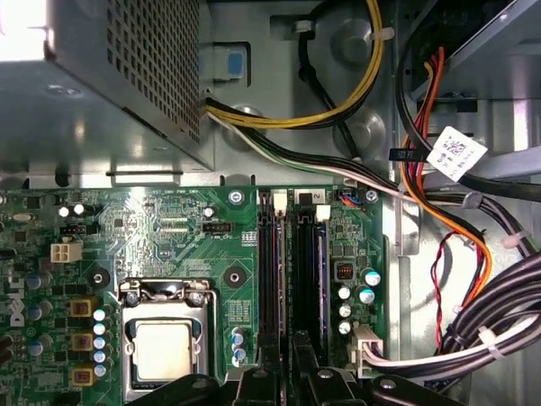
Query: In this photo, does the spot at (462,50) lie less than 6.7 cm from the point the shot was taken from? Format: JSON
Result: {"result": false}
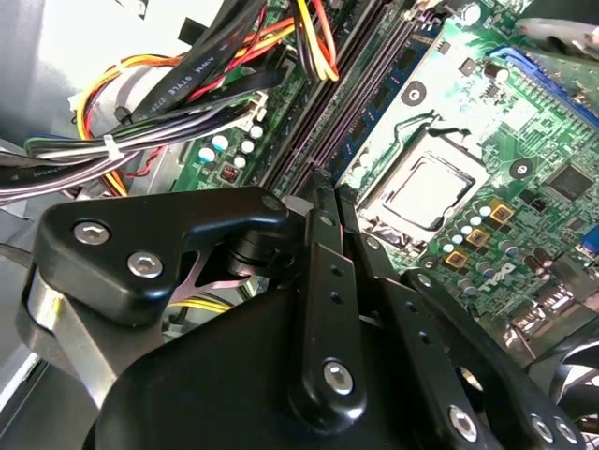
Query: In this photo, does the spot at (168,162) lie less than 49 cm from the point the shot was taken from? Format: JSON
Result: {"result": true}
